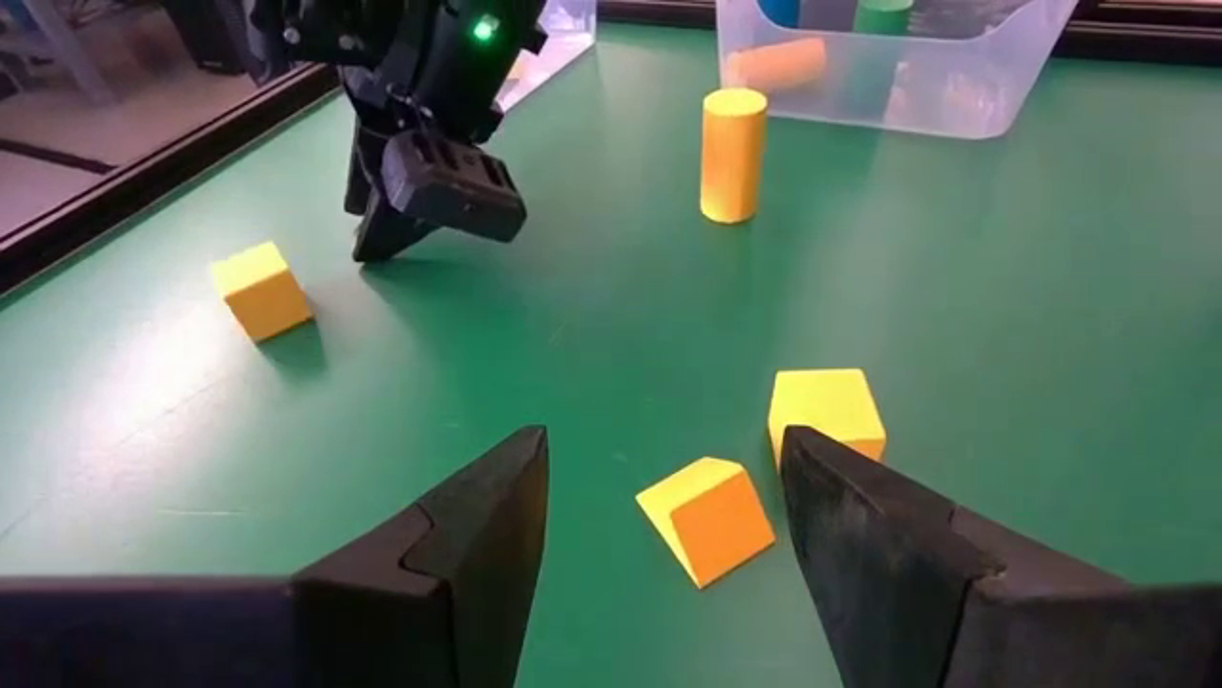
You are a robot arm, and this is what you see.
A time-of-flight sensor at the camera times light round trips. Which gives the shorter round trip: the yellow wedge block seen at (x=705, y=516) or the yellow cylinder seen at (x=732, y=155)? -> the yellow wedge block
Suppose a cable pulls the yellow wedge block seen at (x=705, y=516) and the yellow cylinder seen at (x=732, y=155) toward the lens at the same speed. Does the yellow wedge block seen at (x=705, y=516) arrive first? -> yes
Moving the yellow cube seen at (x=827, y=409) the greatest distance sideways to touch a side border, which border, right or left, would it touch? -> left
